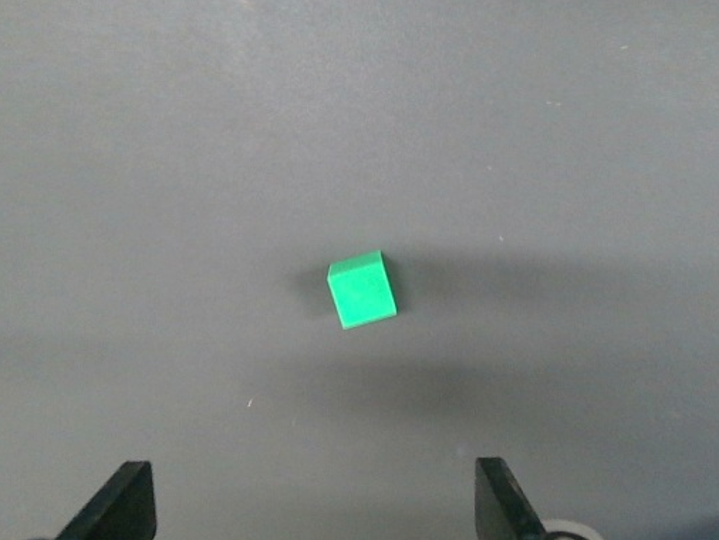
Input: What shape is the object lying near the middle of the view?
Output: A cube
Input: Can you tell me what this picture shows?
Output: A small green cube sits on a plain grey surface, with two black gripper fingers visible at the bottom edge.
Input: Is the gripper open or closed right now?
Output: It's open
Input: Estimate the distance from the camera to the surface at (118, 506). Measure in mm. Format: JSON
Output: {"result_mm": 126}
